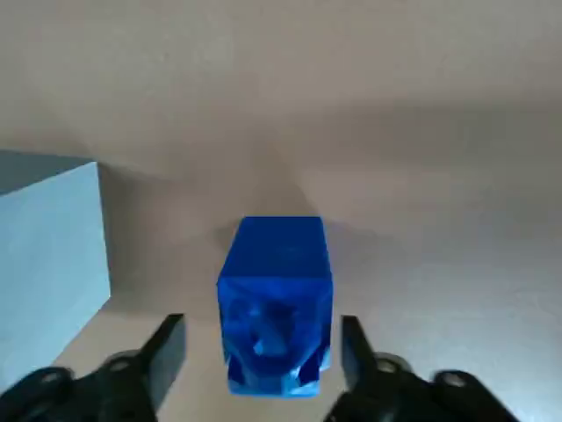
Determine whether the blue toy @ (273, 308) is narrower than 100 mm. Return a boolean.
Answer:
True
